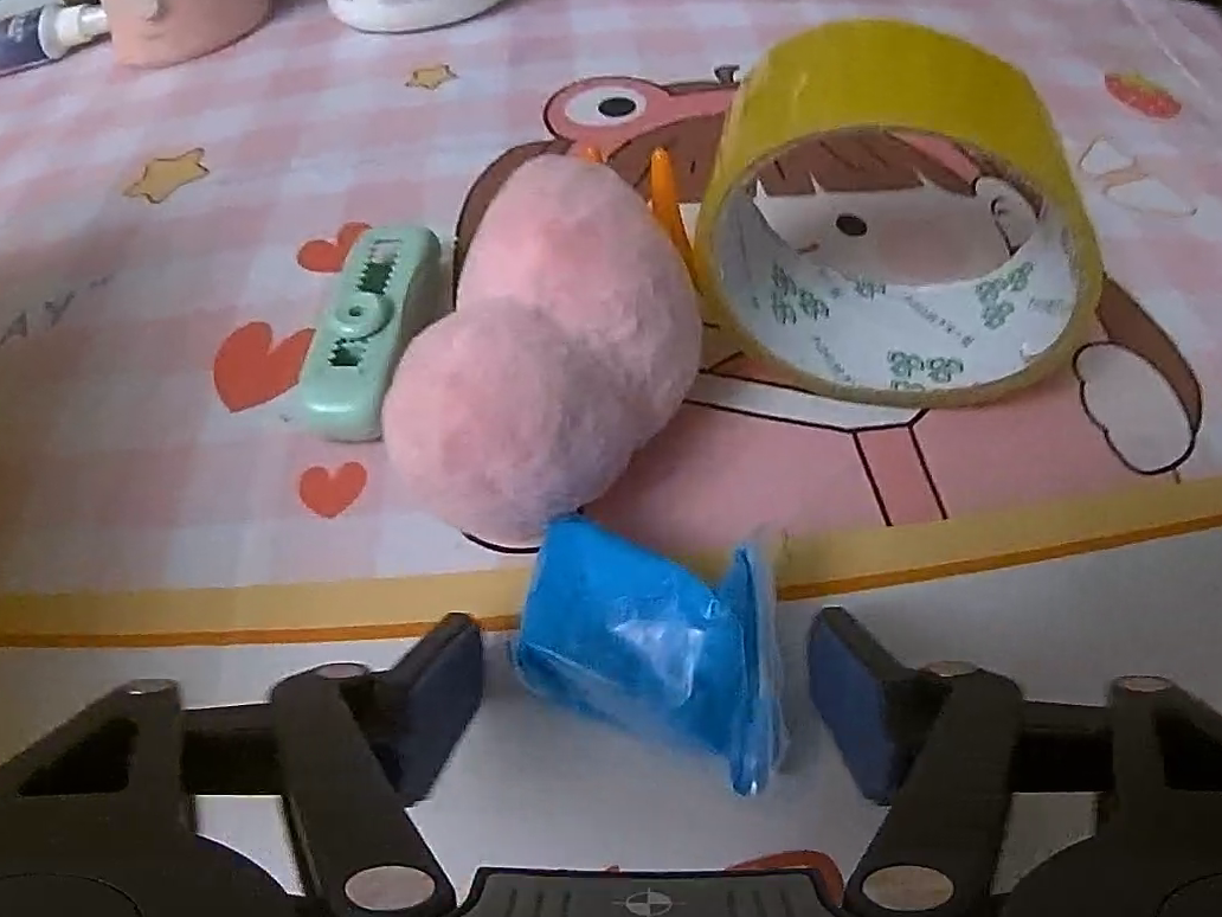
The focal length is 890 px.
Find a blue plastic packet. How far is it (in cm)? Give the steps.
Position in the image: (657, 666)
Edge pixels: (517, 634), (779, 674)
Size in pixels = sqrt((779 - 517)^2 + (674 - 634)^2) = 265 px
Physical size ≈ 4.6 cm
Depth = focal length * physical size / size in pixels = 890 * 4.6 / 265 = 15.4 cm
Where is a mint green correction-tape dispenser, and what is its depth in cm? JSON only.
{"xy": [367, 331], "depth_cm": 20.3}
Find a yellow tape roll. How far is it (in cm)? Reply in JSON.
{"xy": [900, 216], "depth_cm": 26.0}
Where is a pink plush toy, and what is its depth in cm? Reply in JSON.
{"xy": [545, 352], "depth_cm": 15.7}
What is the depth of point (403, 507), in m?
0.191
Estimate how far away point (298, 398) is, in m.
0.196
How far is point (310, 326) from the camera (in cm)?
22.9
